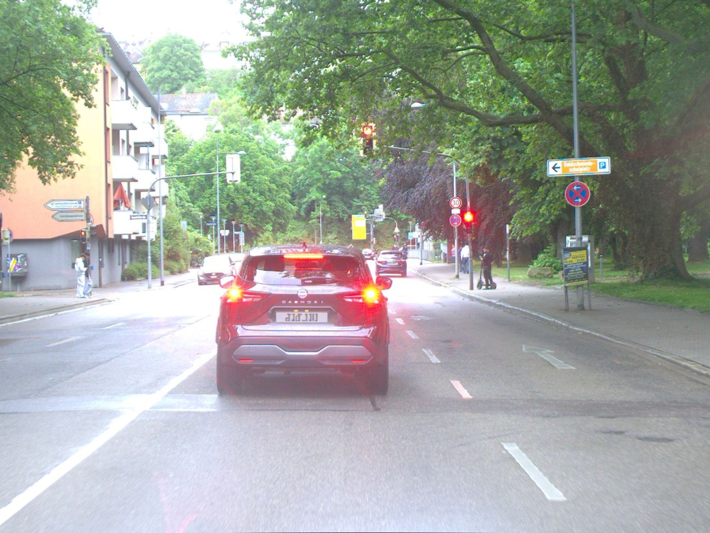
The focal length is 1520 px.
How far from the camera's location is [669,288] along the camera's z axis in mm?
44431

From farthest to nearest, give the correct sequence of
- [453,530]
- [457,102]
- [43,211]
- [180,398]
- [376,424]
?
[43,211] > [457,102] > [180,398] > [376,424] > [453,530]

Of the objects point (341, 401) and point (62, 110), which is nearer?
point (341, 401)

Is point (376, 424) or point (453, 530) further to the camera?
point (376, 424)

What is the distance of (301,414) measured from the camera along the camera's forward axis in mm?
14711

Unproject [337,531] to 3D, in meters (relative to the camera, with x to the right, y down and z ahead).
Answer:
(-0.10, 1.45, 8.37)

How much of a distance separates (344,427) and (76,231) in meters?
59.3

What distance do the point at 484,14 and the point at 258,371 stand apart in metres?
29.9

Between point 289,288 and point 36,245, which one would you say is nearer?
point 289,288

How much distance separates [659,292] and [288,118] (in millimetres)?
13337

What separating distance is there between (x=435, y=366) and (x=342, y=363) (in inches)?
213

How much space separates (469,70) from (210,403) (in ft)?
133

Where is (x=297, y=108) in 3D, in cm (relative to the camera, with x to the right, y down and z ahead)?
(-180, -489, 4732)

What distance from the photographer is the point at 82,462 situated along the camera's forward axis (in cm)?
1101

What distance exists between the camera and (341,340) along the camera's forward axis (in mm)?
15115

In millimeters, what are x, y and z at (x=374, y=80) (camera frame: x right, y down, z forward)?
(644, -6005, 49312)

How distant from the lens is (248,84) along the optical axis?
46.5 meters

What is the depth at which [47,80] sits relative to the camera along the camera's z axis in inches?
1654

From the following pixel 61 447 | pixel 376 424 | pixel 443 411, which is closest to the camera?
pixel 61 447

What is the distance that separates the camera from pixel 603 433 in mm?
13287

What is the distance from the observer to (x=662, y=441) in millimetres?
12925

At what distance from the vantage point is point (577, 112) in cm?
4809

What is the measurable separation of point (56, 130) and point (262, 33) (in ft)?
23.5
